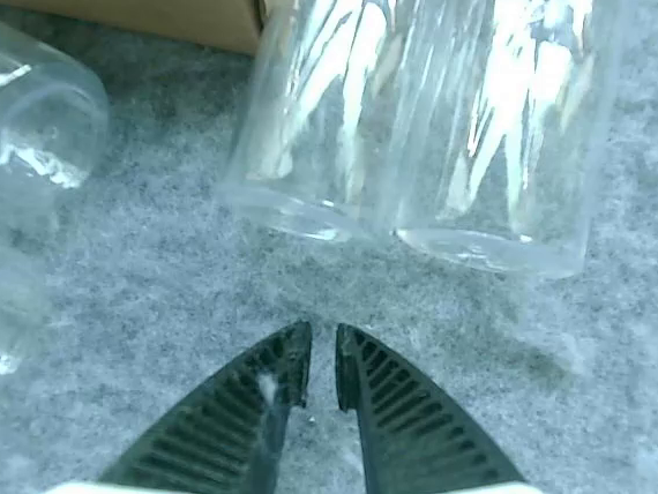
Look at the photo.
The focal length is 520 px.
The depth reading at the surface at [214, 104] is 149 millimetres.
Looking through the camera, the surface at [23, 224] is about 147 millimetres away.
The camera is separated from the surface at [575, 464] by 129 millimetres.
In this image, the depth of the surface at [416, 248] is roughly 139 millimetres.
